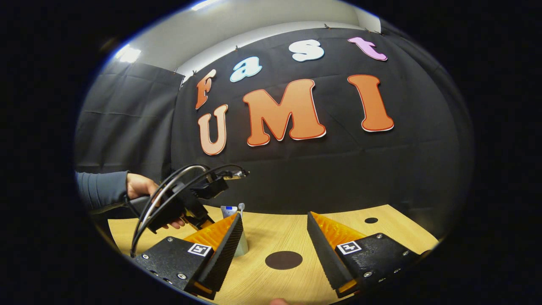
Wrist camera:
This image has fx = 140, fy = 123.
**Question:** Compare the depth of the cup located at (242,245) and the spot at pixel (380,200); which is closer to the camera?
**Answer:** cup located at (242,245)

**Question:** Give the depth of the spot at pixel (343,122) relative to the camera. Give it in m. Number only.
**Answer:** 0.452

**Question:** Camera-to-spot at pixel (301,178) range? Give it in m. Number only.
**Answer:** 0.538

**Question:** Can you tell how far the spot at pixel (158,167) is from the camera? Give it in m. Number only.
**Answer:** 0.747

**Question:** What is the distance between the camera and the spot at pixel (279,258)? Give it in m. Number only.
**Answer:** 0.237

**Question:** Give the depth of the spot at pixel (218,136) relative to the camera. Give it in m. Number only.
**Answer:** 0.718

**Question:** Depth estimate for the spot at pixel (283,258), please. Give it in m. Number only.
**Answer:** 0.238

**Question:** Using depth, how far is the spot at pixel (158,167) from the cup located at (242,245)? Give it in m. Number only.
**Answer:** 0.929

